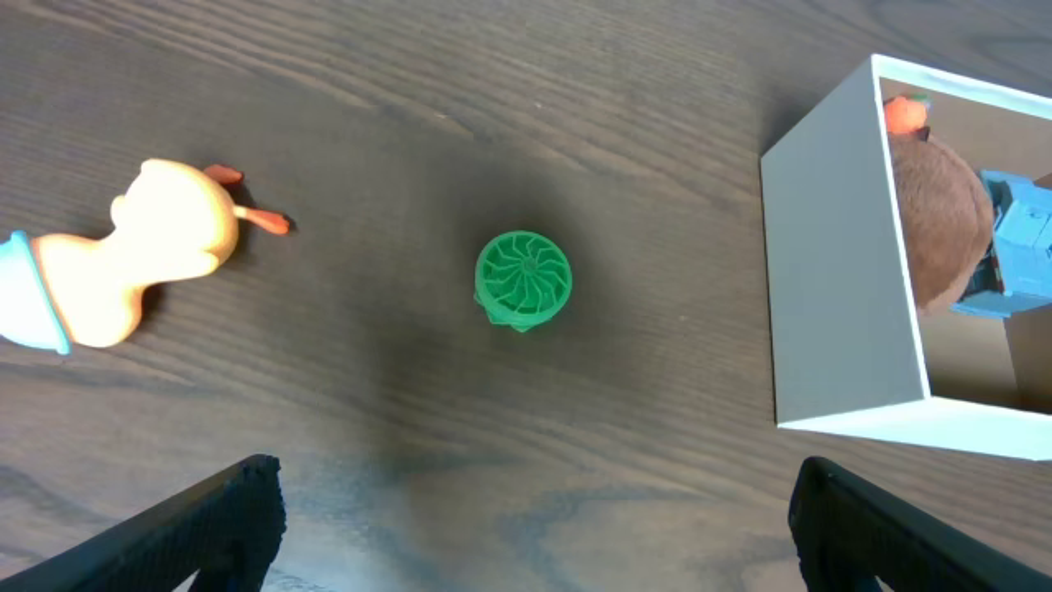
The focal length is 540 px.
On the image's horizontal axis, does the yellow duck toy near [74, 278] fall left or right of the box near [860, 385]?
A. right B. left
B.
Consider the yellow duck toy near [74, 278]. Is the green round toy near [523, 280] to its right or its left in the image?
A. right B. left
A.
Is the green round toy near [523, 280] under 80 mm wide?
A. No B. Yes
B.
